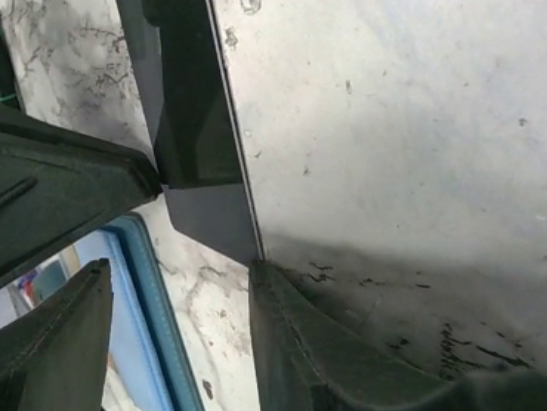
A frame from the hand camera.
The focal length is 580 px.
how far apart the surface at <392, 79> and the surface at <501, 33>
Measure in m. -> ~0.020 m
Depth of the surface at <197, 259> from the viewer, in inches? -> ~7.4 in
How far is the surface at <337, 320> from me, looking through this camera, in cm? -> ~13.2 cm
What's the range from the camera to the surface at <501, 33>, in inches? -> ~3.0 in
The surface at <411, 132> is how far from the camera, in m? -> ~0.095 m
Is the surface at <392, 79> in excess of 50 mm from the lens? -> yes
